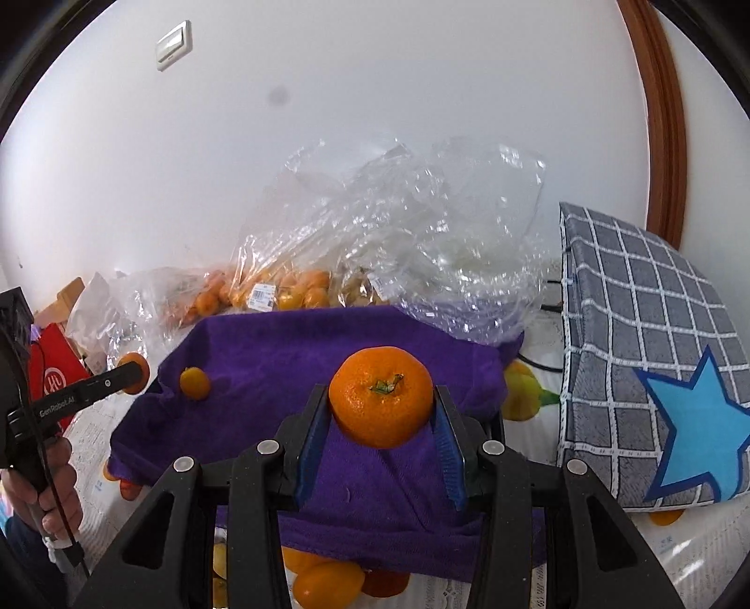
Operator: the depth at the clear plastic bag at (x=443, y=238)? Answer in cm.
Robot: 27.8 centimeters or so.
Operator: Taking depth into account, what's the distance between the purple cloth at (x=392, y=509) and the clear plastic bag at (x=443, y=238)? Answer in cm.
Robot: That's roughly 24.3 centimeters.
